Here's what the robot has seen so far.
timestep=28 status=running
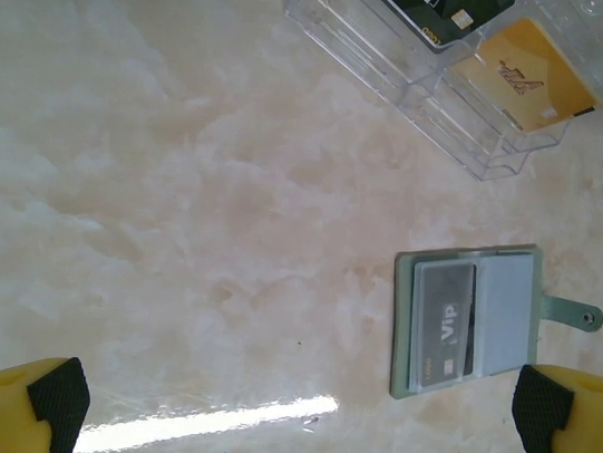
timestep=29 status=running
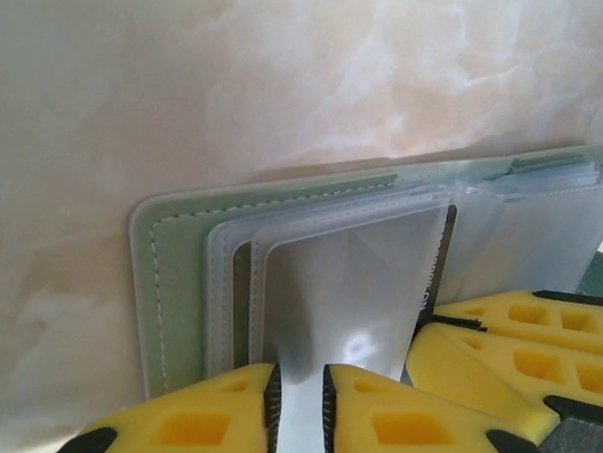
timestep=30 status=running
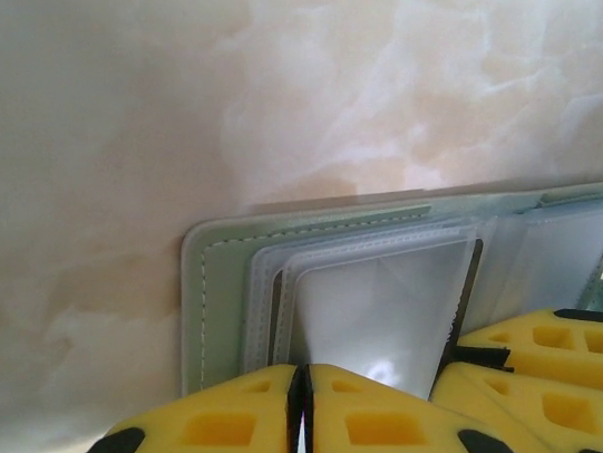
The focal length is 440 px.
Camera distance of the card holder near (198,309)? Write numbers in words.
Eighty-two millimetres.
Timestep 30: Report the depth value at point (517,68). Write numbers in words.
One hundred two millimetres.
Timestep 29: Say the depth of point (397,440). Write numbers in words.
Seventy-three millimetres.
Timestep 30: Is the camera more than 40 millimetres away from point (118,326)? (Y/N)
Y.
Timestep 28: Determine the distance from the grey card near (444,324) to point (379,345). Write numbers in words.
Fifty-four millimetres.
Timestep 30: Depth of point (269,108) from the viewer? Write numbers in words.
Seventy-four millimetres.
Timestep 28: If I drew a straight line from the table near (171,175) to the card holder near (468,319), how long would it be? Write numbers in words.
Two hundred forty-four millimetres.
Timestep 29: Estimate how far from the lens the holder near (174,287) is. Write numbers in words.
Eighty-two millimetres.
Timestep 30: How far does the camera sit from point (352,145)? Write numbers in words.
Eighty-six millimetres.
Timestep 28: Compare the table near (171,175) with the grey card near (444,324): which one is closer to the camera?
The table.
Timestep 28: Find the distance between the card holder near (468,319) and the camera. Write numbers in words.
Three hundred thirty-seven millimetres.
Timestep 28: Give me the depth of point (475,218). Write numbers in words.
Three hundred forty-five millimetres.
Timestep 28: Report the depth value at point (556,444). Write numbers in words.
Eighty-one millimetres.
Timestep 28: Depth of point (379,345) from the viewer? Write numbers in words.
Three hundred nine millimetres.
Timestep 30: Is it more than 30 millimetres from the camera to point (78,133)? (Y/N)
Y.
